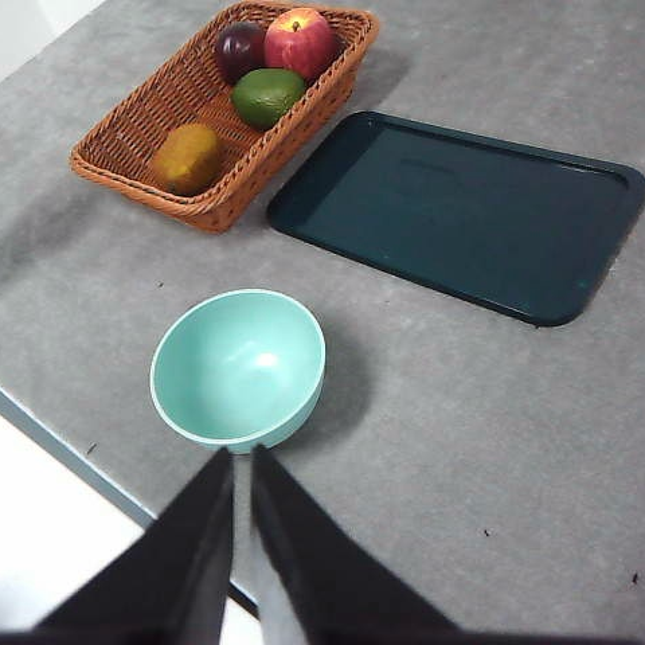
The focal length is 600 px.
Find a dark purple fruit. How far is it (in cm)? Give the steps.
Location: (238, 53)
Edges: (215, 53), (264, 53)
Apparent size = 264 − 215 = 49 px
Real size ≈ 5.2 cm
Depth = focal length × real size ÷ apparent size = 600 × 5.2 ÷ 49 = 63.7 cm
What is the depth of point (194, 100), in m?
0.648
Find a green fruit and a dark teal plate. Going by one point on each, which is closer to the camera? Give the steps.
Green fruit: at (265, 94), depth ≈ 56.2 cm
Dark teal plate: at (507, 227), depth ≈ 46.5 cm
Depths: 46.5 < 56.2
Closer: dark teal plate
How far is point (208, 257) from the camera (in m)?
0.539
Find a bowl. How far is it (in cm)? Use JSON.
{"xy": [238, 363], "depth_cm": 45.0}
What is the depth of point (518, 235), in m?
0.458
